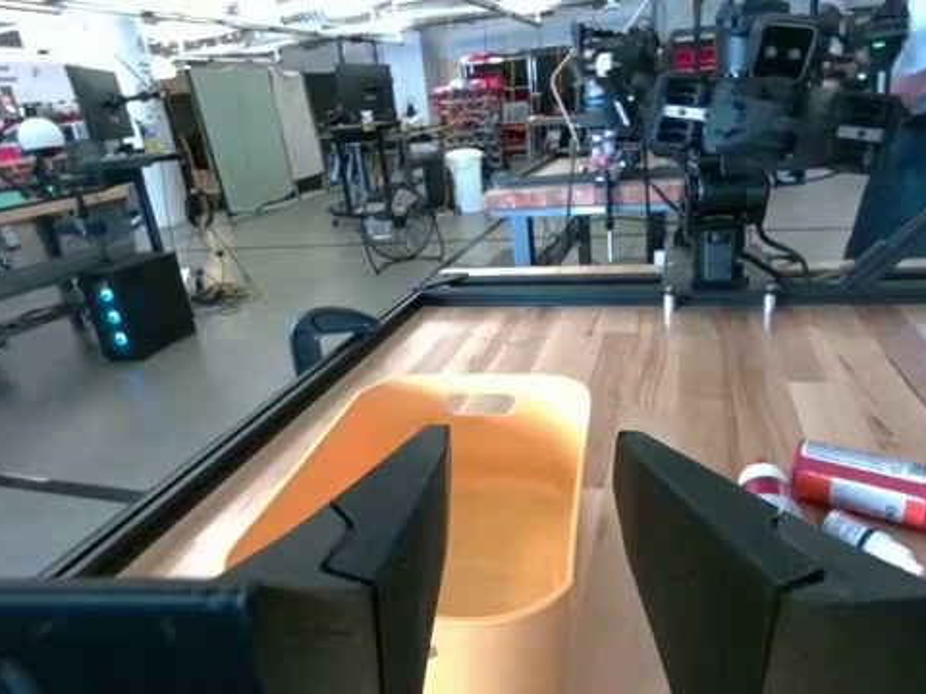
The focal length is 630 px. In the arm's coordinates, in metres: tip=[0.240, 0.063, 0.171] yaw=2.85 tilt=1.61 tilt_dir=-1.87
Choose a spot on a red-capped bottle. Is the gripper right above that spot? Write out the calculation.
Red-capped bottle: at (898, 490)
Going straight down, the gripper lands: below the picture
Offset right in the picture ≈ 0.199 m
Offset up in the picture ≈ 0.201 m
Picture right, in the arm's axes = (cos(yaw), sin(yaw)) = (cos(2.85), sin(2.85)) = (-0.958, 0.287)
Picture up, in the arm's axes = (-sin(yaw), cos(yaw)) = (-0.287, -0.958)
Move = offset right · picture right + offset up · picture up = 0.199 · (-0.958, 0.287) + 0.201 · (-0.287, -0.958) = (-0.248, -0.135) m
New position = tip + move = (0.240, 0.063) + (-0.248, -0.135) = (-0.008, -0.072) m
Distance to move = √((-0.248)² + (-0.135)²) = 0.282 m
Lined up (within 0.02 m)? 0.282 ≥ 0.02, so no
